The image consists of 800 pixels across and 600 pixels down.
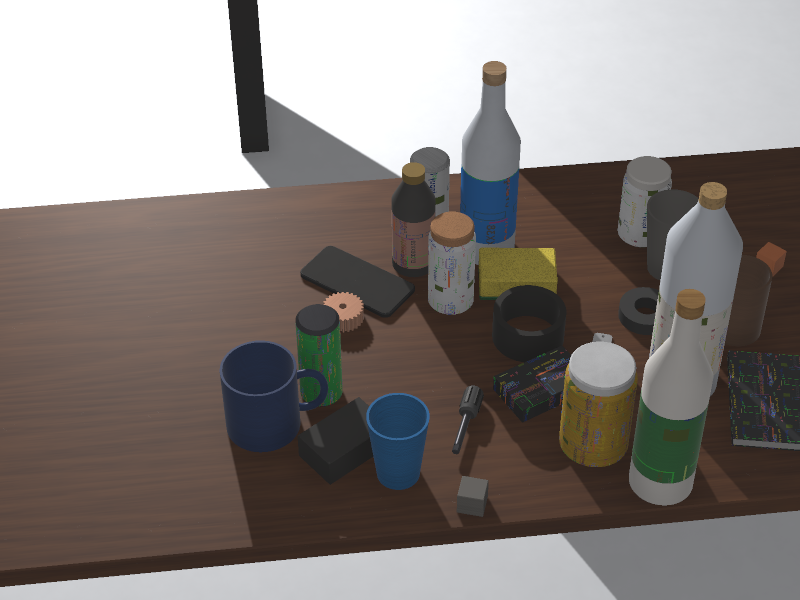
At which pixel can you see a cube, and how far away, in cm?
(472,496), 187.0 cm

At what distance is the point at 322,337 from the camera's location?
1923mm

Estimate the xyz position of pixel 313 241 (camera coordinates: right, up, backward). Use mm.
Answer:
(-119, 81, -2233)

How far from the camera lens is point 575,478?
1.928m

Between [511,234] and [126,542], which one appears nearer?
[126,542]

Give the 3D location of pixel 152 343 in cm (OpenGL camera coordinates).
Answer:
(-32.0, -5.6, -209.3)

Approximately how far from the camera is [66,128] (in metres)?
3.460

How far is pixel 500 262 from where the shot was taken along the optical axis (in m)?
2.146

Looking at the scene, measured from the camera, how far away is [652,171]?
215.4 centimetres

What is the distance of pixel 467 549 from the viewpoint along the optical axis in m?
2.656

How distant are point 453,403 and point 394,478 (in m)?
0.159

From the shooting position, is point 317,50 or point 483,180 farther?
point 317,50

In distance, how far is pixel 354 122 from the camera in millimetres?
3471

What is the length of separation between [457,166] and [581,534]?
972 mm

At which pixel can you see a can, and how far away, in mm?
(319, 351), 1939 mm

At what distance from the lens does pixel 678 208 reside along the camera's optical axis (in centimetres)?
215.5

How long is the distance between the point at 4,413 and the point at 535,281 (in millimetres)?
697

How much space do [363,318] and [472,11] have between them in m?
1.801

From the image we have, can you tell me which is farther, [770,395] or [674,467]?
[770,395]
